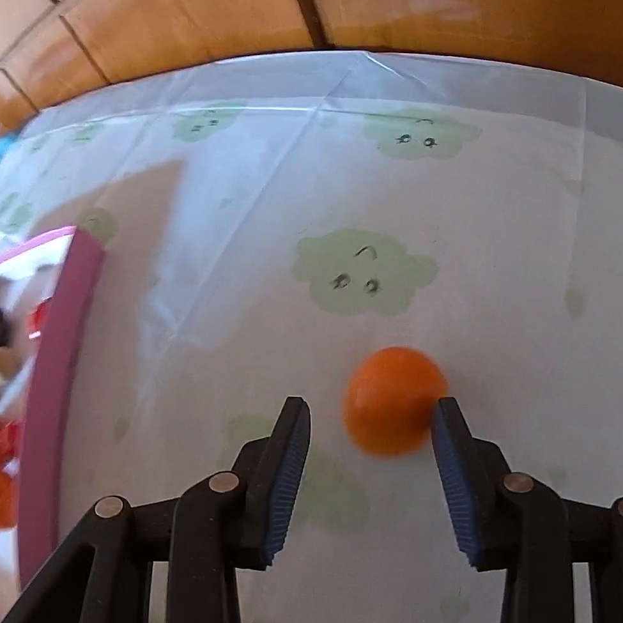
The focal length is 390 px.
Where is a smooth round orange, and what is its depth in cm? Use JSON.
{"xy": [394, 392], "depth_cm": 12.5}
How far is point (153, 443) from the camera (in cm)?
16.0
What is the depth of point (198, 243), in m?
0.207
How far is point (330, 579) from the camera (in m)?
0.124
